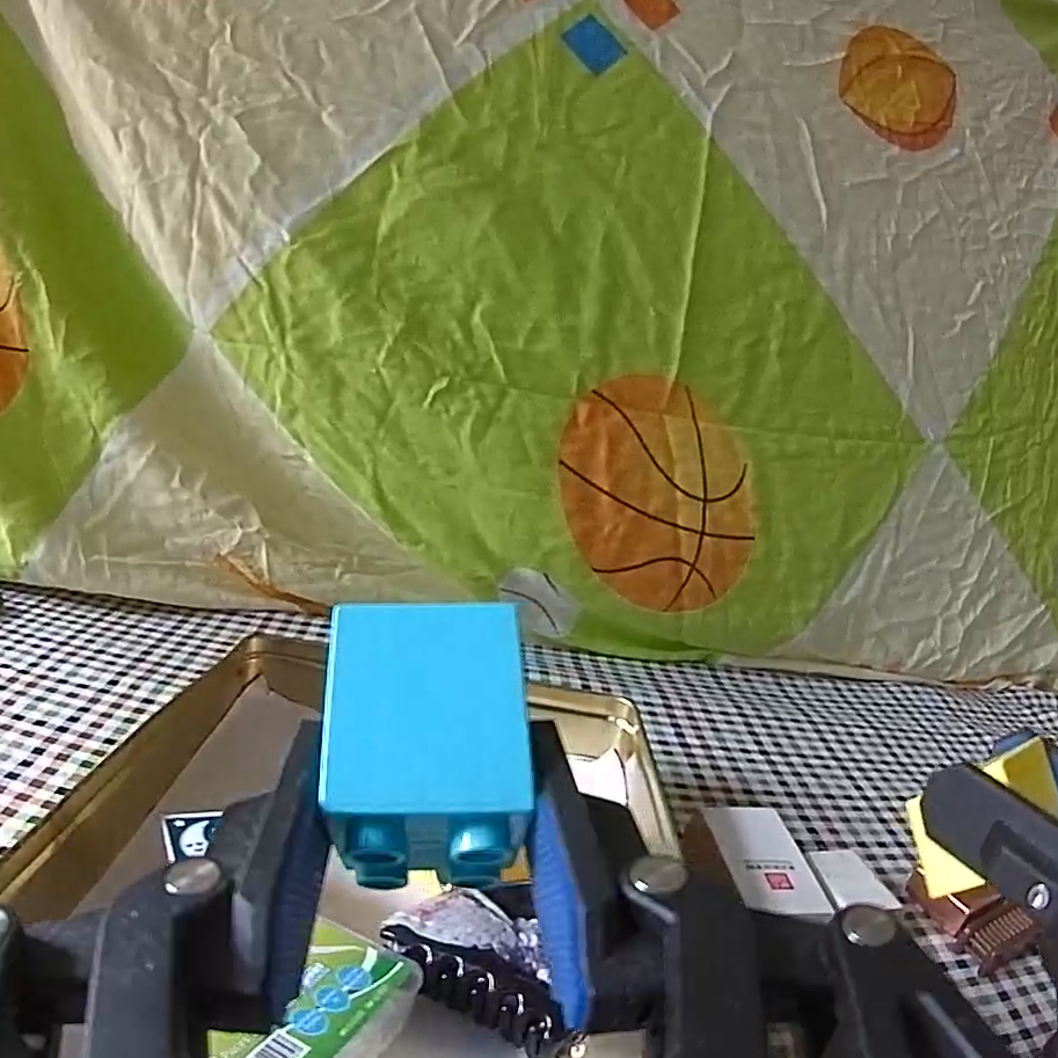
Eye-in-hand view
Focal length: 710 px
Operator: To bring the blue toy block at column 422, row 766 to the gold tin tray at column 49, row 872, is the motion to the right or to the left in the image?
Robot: left
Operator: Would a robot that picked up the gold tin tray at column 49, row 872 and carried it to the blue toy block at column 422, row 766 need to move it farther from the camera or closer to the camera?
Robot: closer
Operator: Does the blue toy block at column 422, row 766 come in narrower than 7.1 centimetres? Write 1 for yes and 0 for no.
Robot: 1
